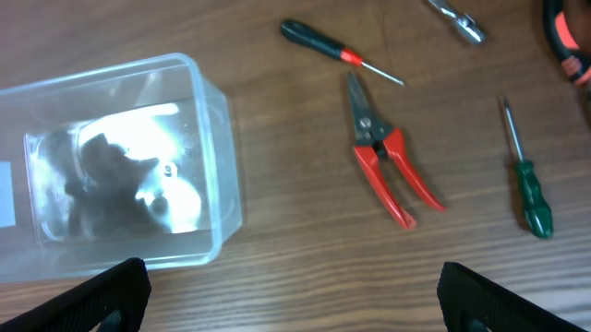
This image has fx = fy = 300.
10 cm forward along the gripper axis — would that still leave it short of the screwdriver at 298,32?
Yes
What's the distance from the claw tips to the container at 120,190? Tell me briefly.
approx 36.5 cm
From the gripper's perspective, how far above or below its aim is the screwdriver at 298,32? Answer in a sentence.
Shift 6.7 cm up to line up.
